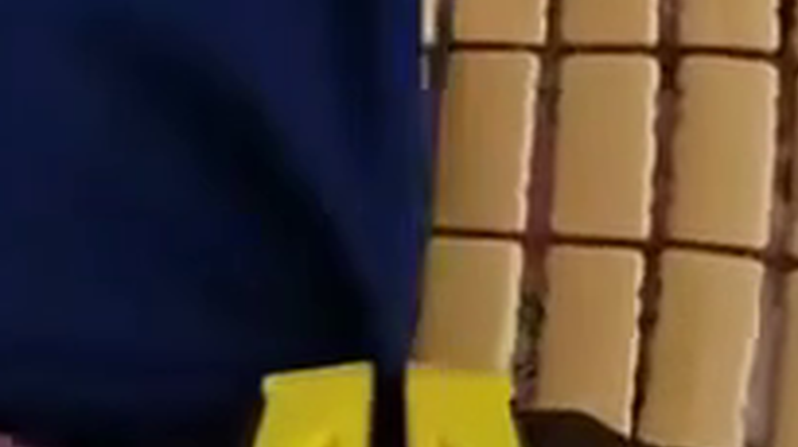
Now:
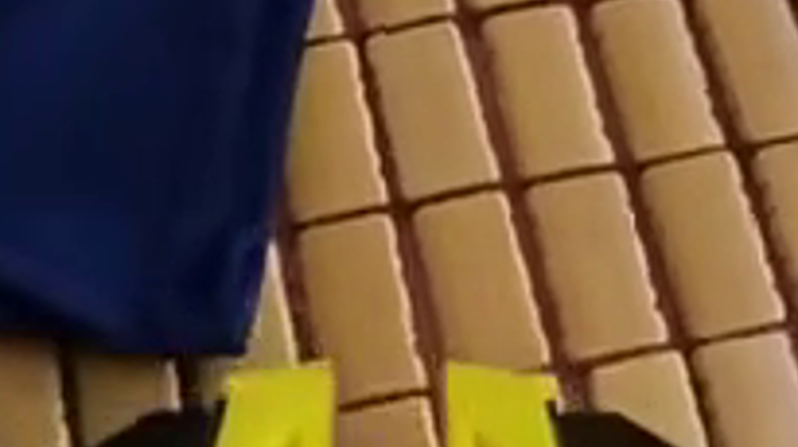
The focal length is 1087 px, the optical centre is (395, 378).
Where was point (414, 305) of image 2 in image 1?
out of view
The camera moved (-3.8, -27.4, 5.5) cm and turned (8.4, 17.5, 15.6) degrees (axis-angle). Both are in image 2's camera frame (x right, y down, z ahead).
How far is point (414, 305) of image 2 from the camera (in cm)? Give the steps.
Match in image 1: out of view, so can't triangulate
Depth ≈ 20.8 cm
